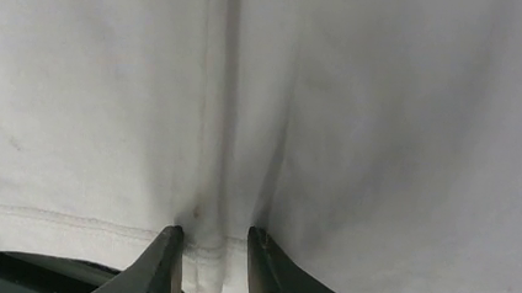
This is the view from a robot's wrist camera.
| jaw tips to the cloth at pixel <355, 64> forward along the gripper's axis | 1.0 centimeters |
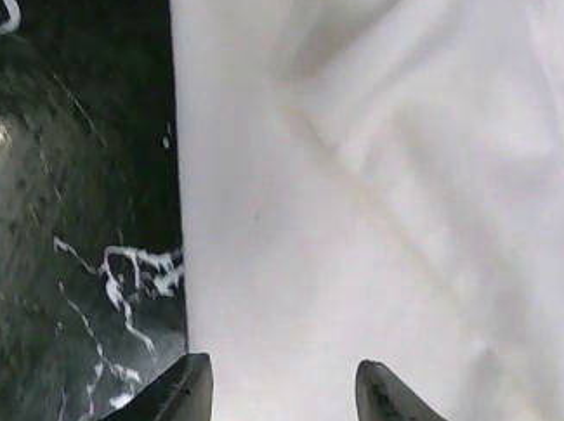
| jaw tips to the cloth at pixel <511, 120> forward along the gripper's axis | 7.8 centimeters |
